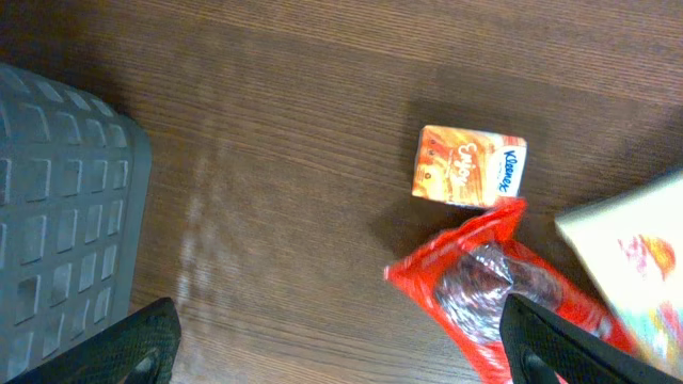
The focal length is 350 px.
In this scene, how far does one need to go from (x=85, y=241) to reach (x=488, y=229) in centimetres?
28.7

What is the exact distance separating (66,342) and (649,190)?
1.404ft

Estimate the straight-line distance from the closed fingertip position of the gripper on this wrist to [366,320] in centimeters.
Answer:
21.9

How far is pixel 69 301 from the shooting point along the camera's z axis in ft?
0.77

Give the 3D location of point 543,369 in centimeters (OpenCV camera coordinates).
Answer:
(4.8, 4.2, 8.1)

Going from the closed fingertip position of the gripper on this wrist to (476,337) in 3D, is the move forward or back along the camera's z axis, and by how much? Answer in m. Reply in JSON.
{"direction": "forward", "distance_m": 0.153}

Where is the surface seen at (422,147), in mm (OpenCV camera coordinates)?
(59, -33, 258)

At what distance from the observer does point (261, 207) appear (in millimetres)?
303

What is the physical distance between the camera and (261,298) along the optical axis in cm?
31.1

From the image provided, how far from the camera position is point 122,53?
1.015ft

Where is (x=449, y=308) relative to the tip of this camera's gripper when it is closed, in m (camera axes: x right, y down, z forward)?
(0.080, 0.052, 0.160)

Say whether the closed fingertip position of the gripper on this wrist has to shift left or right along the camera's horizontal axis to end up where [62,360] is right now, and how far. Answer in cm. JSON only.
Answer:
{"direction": "left", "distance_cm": 5.0}

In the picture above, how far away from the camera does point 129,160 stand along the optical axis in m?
0.27

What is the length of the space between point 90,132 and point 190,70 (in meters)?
0.10

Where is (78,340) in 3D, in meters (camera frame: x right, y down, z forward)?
(-0.194, 0.109, 0.252)

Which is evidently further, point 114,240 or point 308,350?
point 308,350

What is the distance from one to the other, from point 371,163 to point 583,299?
183 millimetres

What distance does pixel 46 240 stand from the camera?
20.5 cm

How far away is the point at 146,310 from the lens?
0.269 feet

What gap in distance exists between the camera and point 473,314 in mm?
248

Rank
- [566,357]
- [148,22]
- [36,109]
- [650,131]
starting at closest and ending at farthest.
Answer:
[566,357]
[36,109]
[650,131]
[148,22]

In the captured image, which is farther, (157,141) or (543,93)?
(157,141)

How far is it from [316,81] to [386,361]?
0.25 metres

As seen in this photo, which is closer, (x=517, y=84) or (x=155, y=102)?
(x=517, y=84)

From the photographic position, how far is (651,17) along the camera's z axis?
9.86 inches

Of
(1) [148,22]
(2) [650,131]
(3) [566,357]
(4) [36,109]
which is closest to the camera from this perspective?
(3) [566,357]

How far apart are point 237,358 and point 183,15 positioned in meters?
0.31
